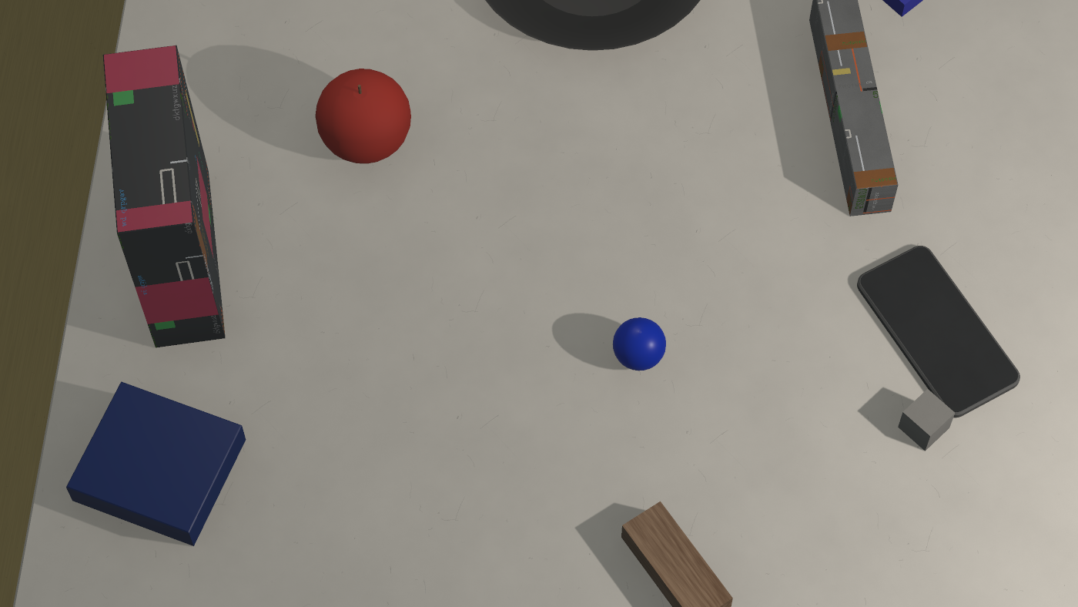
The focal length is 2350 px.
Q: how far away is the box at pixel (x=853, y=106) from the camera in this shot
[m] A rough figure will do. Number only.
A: 2.0
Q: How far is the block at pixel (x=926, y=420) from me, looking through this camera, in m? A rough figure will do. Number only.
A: 1.8
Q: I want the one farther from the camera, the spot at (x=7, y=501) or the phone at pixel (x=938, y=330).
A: spot at (x=7, y=501)
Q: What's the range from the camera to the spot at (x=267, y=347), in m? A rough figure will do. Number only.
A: 1.9
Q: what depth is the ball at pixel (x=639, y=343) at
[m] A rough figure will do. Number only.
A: 1.9
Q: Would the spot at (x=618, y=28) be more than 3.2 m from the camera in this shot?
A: no
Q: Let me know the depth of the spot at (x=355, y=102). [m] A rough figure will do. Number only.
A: 1.9
